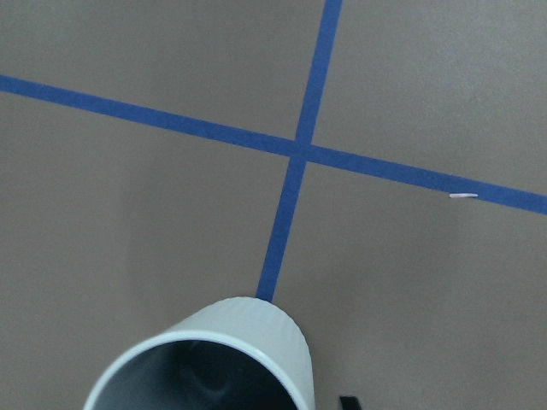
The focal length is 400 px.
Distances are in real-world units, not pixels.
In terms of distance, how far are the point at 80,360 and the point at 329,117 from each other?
205 millimetres

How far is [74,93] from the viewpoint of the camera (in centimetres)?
24.5

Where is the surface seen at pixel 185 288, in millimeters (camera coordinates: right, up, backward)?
(-52, -49, -230)

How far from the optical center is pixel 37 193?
24.3 centimetres

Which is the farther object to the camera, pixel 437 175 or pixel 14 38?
pixel 14 38

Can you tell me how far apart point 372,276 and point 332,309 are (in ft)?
0.10

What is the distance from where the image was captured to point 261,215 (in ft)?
0.75

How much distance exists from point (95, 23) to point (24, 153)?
9.3 centimetres

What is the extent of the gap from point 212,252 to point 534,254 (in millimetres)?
178

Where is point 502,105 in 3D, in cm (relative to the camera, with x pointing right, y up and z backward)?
(12.8, 5.5, -22.1)

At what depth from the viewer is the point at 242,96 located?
0.23 m

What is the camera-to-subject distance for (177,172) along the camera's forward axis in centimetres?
23.6

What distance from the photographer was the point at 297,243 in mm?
226

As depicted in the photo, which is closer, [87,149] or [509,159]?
[509,159]

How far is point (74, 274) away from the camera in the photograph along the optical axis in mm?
237

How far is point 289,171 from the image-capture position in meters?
0.23

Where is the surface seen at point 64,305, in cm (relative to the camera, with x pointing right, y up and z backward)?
(-12.6, -6.1, -23.6)

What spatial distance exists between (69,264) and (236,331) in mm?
132

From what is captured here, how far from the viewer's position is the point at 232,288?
228 mm

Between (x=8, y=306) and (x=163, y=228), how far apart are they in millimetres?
108
